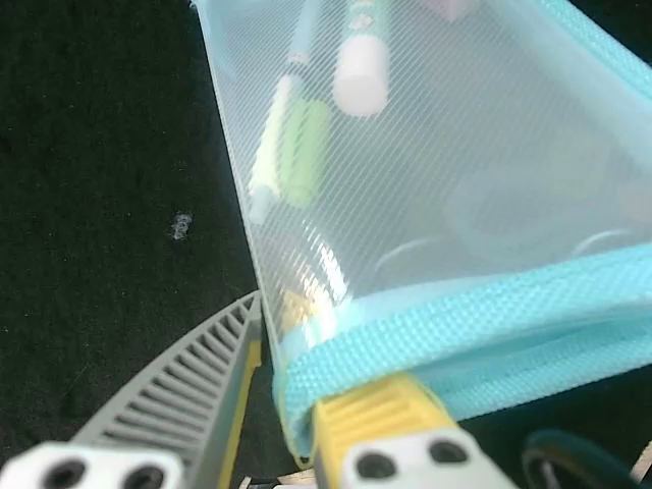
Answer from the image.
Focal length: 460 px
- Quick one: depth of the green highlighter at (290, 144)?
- 17.9 centimeters.
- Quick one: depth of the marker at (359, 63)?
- 19.4 centimeters.
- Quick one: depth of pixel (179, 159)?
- 23.9 centimeters.
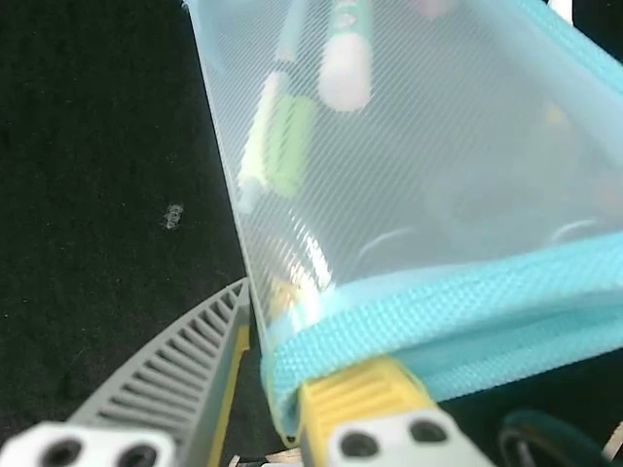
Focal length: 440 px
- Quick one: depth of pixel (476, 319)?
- 9.3 centimeters.
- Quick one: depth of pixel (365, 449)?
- 7.6 centimeters.
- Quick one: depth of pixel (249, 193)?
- 16.1 centimeters.
